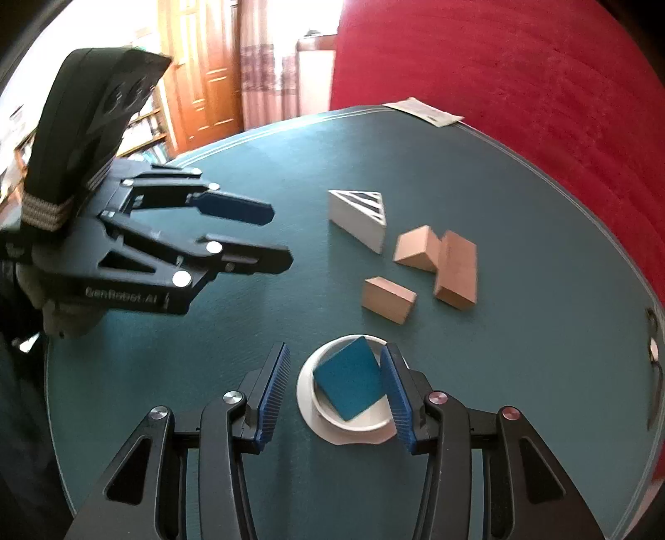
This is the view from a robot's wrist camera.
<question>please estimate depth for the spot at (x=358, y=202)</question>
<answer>I'd say 18.0 centimeters.</answer>
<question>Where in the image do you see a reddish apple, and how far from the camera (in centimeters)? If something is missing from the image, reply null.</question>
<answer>null</answer>
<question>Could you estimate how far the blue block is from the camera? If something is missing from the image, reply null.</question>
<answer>Somewhere near 11.3 centimeters.</answer>
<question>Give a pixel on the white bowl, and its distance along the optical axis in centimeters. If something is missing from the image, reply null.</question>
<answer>(x=347, y=428), 10.5 centimeters</answer>
